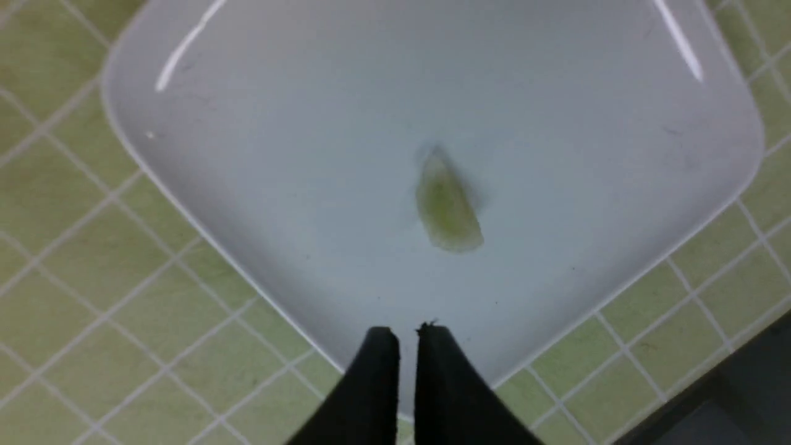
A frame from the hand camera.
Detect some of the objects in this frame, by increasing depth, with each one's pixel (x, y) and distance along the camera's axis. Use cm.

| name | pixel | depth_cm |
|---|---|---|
| white plastic tray | [595, 139] | 28.0 |
| green lime wedge | [450, 223] | 28.2 |

